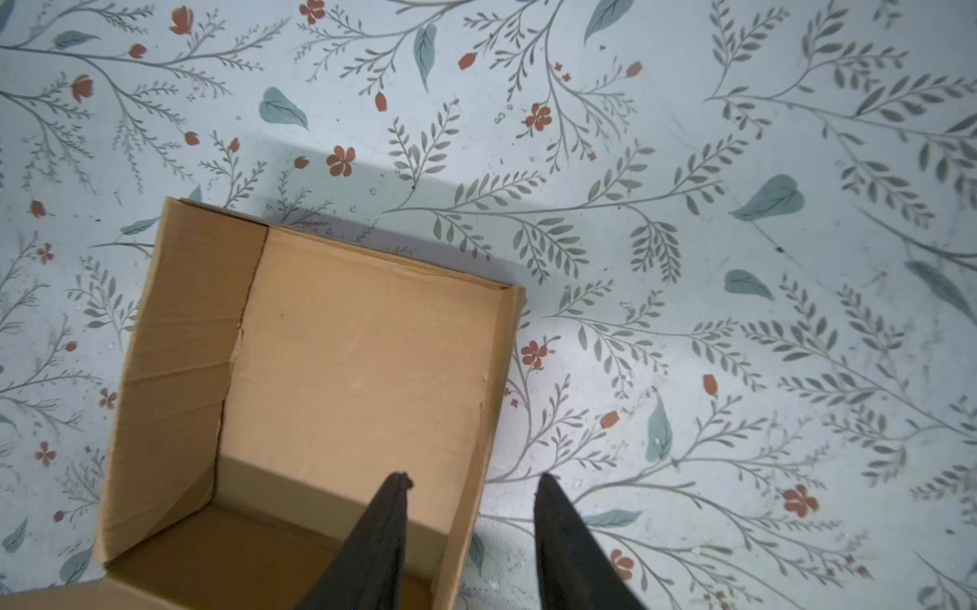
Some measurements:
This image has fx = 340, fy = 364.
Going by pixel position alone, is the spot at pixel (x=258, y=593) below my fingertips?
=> Yes.
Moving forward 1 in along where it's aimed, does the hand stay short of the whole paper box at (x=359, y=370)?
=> Yes.
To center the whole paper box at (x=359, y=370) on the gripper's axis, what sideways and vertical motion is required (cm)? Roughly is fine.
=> Left by 6 cm and down by 3 cm.
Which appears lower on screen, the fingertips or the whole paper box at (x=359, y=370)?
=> The fingertips.
